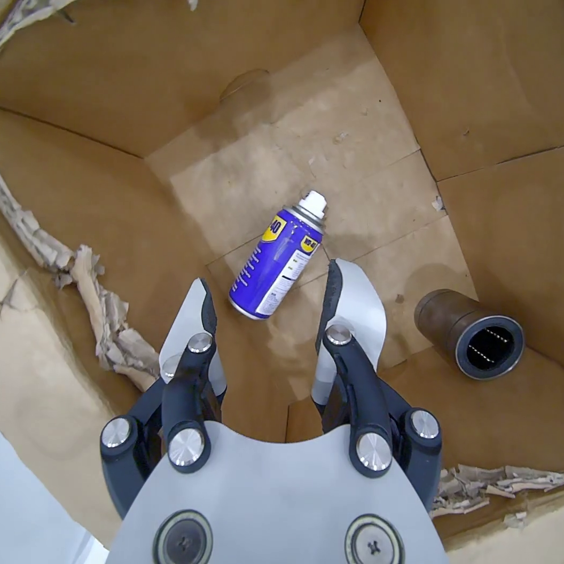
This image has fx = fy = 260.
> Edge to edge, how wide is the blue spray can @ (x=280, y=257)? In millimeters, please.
It's about 43 mm across.
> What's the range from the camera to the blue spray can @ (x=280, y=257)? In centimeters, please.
Depth: 20.2 cm.
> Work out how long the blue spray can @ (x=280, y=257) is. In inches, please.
It measures roughly 4.6 in.
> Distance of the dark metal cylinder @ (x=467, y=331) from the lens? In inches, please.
About 6.9 in from the camera.
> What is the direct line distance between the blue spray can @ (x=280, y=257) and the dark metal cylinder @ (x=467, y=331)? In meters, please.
Estimated: 0.146 m.
